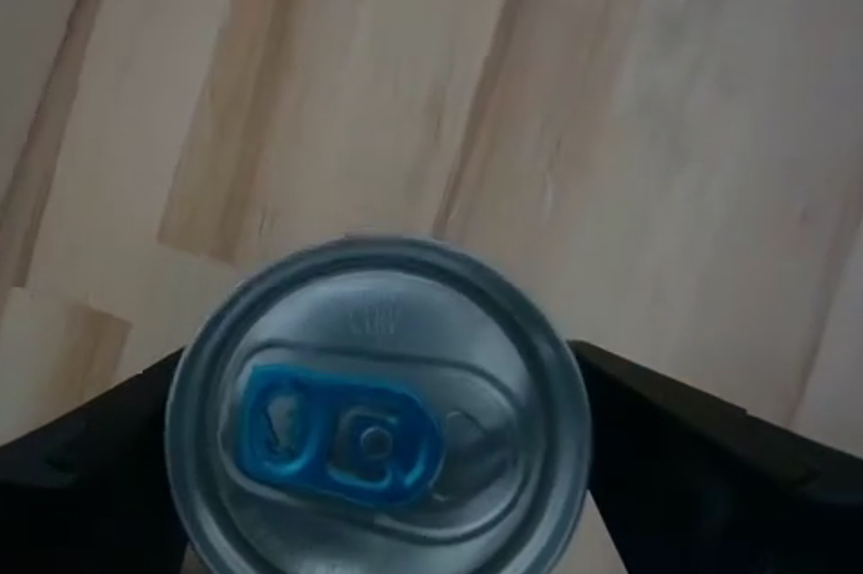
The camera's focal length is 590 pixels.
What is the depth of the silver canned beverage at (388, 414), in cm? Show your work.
Physical size ≈ 5.7 cm
Opposite edges: (168, 414), (587, 414)
Size in pixels = 587 − 168 = 419 px
Depth = focal length × physical size ÷ size in pixels = 590 × 5.7 ÷ 419 = 8.0 cm
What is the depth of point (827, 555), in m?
0.054
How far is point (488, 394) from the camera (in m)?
0.079
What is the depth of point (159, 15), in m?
0.209
